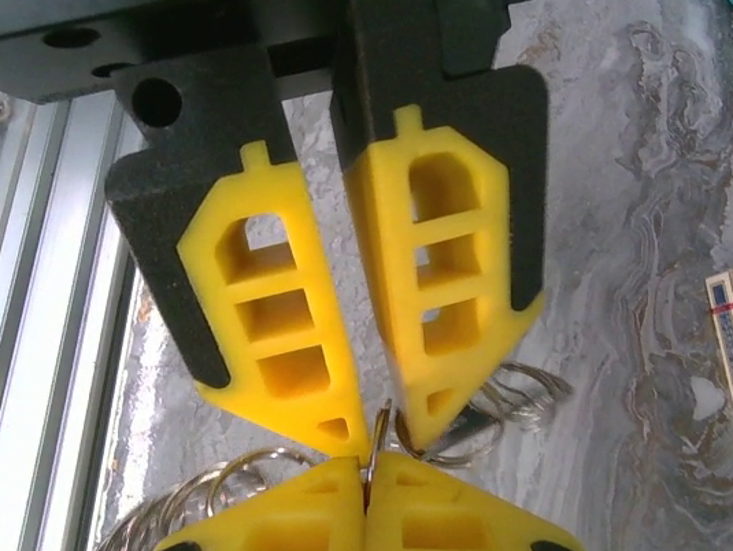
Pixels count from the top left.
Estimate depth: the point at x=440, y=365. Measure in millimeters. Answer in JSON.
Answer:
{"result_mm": 94}
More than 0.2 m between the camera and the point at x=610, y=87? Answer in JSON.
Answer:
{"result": true}
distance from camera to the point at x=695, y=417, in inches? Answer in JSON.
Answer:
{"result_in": 10.6}
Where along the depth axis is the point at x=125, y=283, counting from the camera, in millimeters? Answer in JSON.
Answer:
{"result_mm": 266}
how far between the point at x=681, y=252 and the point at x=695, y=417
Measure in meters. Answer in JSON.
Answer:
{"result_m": 0.087}
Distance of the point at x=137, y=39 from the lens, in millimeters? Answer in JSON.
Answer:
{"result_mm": 71}
